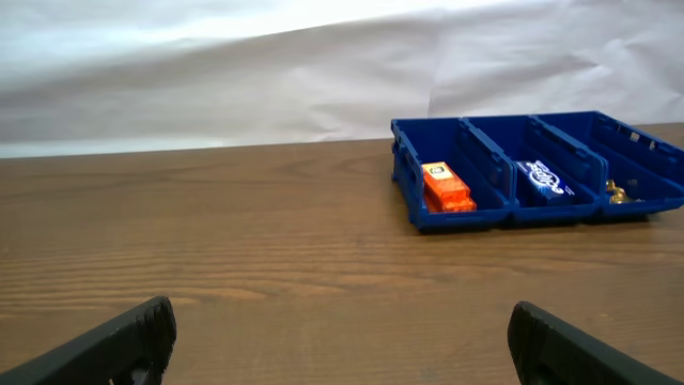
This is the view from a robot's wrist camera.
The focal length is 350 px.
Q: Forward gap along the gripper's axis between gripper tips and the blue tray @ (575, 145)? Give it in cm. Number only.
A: 32.3
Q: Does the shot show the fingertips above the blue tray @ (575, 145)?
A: no
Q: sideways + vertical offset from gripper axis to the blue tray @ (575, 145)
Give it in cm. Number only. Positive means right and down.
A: 25.5, 5.3
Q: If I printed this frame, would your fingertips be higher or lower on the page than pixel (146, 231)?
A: lower
